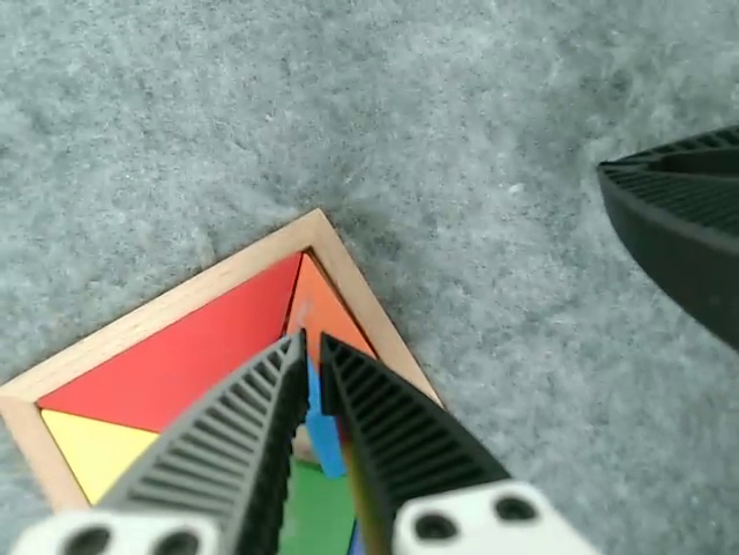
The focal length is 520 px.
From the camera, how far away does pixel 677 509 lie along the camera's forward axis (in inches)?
7.76

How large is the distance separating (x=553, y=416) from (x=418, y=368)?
0.187 feet

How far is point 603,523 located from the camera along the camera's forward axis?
193mm

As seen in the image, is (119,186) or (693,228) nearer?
(693,228)

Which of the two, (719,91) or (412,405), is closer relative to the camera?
(412,405)

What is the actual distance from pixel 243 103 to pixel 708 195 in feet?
0.524

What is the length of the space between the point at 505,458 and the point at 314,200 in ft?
0.391

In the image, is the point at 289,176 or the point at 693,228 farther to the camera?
the point at 289,176

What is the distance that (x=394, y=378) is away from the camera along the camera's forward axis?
10.4 centimetres

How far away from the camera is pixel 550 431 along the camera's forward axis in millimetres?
196

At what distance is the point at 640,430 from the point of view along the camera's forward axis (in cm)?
20.0

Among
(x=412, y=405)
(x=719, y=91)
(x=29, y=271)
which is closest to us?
(x=412, y=405)

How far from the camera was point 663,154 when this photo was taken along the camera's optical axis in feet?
0.430

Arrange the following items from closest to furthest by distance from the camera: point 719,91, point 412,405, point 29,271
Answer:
1. point 412,405
2. point 29,271
3. point 719,91

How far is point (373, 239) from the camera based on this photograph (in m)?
0.199

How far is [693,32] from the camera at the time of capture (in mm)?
231

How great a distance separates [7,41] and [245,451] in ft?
0.651

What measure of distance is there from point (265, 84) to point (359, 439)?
159 millimetres

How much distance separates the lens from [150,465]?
8.3cm

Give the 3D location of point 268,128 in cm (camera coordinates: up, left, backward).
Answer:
(5.8, 3.8, -20.1)

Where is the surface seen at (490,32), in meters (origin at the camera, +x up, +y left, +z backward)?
(0.103, -0.051, -0.219)

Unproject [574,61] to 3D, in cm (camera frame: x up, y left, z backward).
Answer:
(9.2, -8.7, -22.2)

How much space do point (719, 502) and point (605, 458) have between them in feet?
0.161
